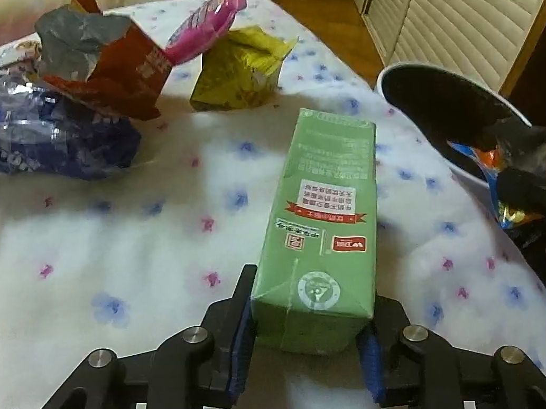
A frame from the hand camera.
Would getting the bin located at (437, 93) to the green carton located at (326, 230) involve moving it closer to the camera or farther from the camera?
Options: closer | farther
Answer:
closer
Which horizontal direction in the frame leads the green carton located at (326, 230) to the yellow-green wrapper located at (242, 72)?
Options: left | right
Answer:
left
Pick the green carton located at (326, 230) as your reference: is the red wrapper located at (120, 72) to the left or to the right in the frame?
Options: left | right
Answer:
left
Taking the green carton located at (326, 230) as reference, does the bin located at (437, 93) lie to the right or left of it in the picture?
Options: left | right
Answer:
right
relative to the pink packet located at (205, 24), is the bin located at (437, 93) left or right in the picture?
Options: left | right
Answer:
right
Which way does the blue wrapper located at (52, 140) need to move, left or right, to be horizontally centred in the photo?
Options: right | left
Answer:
right
